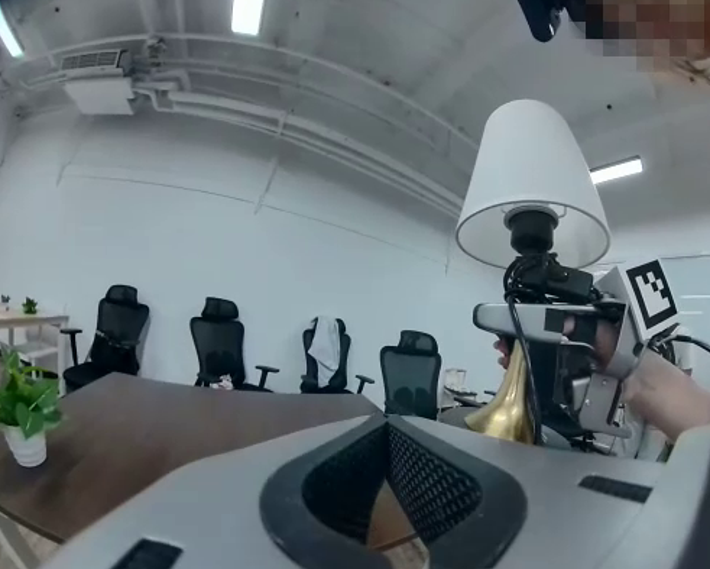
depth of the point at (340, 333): 219.6 centimeters
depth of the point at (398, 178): 225.6 centimeters
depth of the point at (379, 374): 230.8 centimeters
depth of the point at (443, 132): 237.3 centimeters
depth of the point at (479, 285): 311.7 centimeters
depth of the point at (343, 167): 257.1 centimeters
